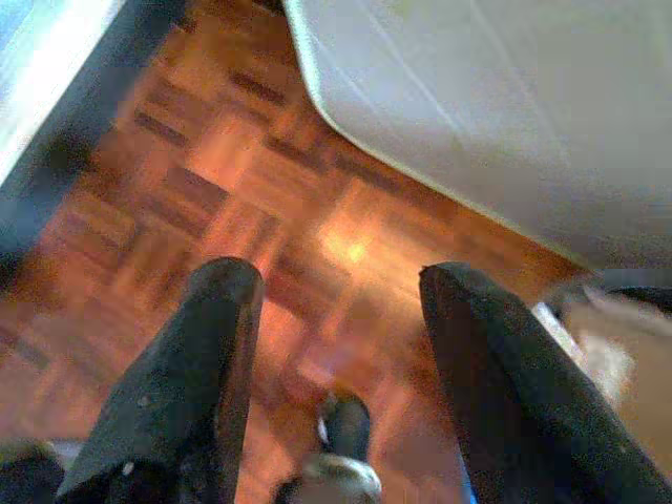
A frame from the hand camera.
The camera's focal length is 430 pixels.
Pixel 104,299 has a depth from the camera of 28 inches.
Along the camera's viewing axis, pixel 258,209 is 28 inches out.
The range from the camera to pixel 273,240 is 27 inches.
The z-distance from the camera to pixel 425,30 is 14 inches.
The vector from pixel 273,240 to pixel 258,209 has a length of 2 inches.
